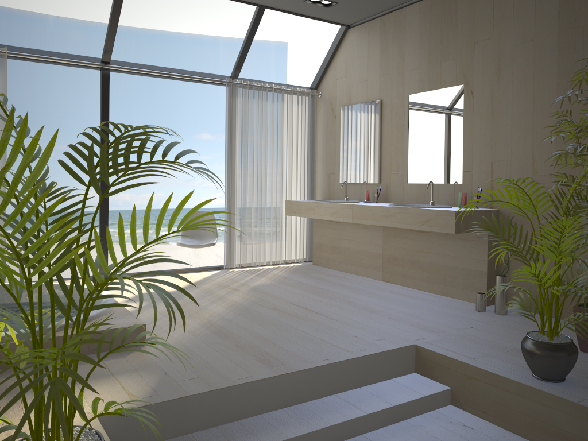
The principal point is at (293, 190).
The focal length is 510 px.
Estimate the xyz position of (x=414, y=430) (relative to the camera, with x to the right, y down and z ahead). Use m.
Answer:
(0.60, 1.20, 2.53)

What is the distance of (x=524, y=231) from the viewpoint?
3938mm

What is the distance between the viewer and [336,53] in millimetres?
5937

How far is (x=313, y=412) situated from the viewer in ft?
8.28

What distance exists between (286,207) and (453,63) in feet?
7.89

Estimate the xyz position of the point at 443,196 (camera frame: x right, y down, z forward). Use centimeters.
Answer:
(135, 6, 461)

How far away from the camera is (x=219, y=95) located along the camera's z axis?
15827 millimetres

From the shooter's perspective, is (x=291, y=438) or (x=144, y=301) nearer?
(x=291, y=438)

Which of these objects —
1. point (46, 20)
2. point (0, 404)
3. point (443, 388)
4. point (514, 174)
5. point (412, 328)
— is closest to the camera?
point (0, 404)

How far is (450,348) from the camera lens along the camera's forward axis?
3.01 m

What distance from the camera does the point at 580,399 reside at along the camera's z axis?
2.29 meters

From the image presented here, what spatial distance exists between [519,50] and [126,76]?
1300 centimetres

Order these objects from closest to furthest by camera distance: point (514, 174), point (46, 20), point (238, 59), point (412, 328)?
point (412, 328) < point (514, 174) < point (238, 59) < point (46, 20)

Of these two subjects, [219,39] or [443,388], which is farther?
[219,39]

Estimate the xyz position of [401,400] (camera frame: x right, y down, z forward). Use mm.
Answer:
(562, 1105, 2669)

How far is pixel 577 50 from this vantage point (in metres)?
3.60

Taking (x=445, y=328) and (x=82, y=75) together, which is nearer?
(x=445, y=328)

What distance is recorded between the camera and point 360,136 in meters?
5.53

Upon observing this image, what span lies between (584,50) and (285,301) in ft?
9.50

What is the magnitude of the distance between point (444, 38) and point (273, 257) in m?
2.97

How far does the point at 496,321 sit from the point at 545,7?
2350 millimetres

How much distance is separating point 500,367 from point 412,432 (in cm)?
60

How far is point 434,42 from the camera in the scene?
15.4 ft
